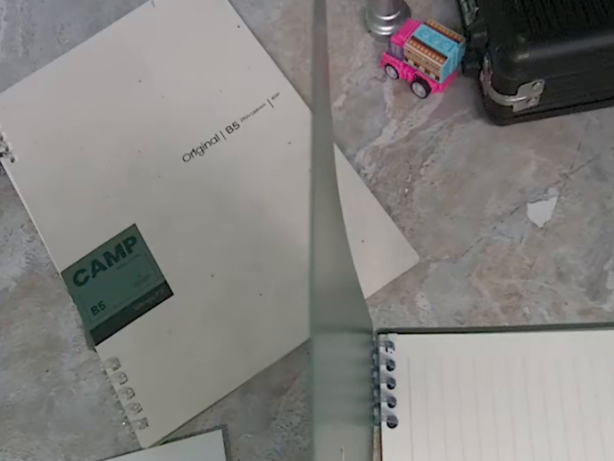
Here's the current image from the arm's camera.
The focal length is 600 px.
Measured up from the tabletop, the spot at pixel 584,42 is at 6 cm.
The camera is 33 cm above the tabletop.
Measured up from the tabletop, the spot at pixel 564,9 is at 6 cm.
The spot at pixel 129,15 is 0 cm above the tabletop.
